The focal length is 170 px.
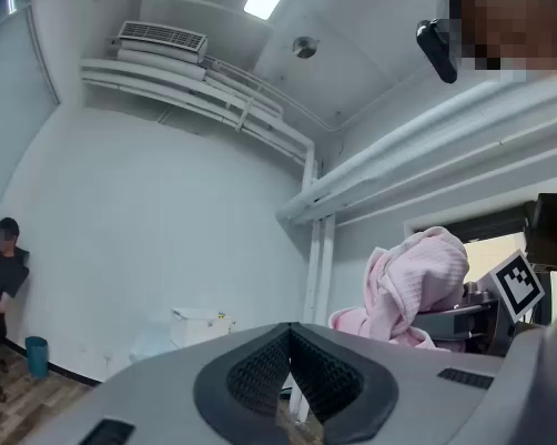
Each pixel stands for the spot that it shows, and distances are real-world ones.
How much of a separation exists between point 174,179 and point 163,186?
0.129 metres

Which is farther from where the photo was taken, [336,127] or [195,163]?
[336,127]

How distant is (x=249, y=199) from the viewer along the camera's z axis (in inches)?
70.47

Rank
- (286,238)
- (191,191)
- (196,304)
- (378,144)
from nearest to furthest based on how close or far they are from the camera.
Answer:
(378,144), (196,304), (191,191), (286,238)

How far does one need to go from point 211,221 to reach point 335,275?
50.86 inches

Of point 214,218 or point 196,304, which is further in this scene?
point 214,218

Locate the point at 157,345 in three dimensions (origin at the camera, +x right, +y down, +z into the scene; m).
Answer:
(-1.033, 0.986, 1.007)

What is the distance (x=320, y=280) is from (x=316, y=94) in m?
2.020

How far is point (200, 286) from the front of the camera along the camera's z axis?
133.0cm

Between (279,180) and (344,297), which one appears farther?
(279,180)

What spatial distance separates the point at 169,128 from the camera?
5.123ft

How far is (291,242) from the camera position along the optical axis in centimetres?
189.1

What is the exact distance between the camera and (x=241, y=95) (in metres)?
1.440

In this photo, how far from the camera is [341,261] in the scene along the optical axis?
1491 mm

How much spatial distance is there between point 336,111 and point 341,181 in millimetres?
1243

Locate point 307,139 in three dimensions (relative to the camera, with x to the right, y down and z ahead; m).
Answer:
(0.306, -0.904, 1.716)

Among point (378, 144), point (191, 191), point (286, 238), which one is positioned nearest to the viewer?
point (378, 144)

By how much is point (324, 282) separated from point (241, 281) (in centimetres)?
77.8

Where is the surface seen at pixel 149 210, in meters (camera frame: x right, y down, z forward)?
(-1.141, -0.130, 1.299)

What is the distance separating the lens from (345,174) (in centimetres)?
110.4

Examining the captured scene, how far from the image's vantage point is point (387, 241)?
115.9 cm

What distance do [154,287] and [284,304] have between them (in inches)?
49.01

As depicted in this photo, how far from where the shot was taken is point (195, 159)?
162.4 cm
